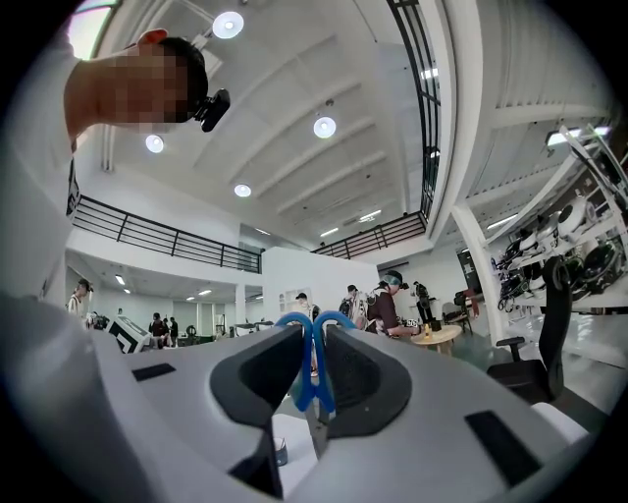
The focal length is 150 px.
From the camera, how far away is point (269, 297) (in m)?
4.661

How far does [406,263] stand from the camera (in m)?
5.007

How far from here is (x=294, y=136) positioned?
4034 millimetres

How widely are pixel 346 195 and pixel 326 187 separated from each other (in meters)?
1.190

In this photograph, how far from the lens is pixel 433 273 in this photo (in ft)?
14.648

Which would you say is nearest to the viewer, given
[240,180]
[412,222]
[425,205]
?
[425,205]

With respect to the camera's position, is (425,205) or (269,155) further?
(269,155)

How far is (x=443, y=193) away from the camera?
6.504 feet

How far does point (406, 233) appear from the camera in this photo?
446.2 cm

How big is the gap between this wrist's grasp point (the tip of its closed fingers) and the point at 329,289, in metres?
3.728

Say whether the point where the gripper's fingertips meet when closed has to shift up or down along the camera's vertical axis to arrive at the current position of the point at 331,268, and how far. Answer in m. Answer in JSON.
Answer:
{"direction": "down", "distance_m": 0.352}

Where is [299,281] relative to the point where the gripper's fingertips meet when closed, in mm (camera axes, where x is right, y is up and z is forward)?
(-446, -759, 4095)

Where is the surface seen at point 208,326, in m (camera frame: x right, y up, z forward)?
(-6.418, -4.403, 7.229)

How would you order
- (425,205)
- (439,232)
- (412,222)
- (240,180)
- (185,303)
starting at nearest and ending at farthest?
(439,232), (425,205), (412,222), (240,180), (185,303)

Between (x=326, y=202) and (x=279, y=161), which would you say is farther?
(x=326, y=202)

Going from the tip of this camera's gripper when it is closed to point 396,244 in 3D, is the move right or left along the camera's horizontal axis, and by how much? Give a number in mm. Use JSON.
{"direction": "right", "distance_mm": 2663}

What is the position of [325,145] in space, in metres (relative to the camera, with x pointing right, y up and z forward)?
(0.337, 3.720, 4.479)

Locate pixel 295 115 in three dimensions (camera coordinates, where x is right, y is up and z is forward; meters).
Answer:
(-0.572, 4.004, 3.373)

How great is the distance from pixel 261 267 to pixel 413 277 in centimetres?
570.0

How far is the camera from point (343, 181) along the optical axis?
6012mm

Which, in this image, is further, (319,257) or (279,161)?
(279,161)

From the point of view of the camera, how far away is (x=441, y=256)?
4.430 metres

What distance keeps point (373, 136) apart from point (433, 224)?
12.156ft

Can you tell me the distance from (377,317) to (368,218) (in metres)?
7.676

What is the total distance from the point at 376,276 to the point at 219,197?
5.939 meters

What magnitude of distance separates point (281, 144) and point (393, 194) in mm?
5877

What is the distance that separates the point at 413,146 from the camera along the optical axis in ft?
14.433
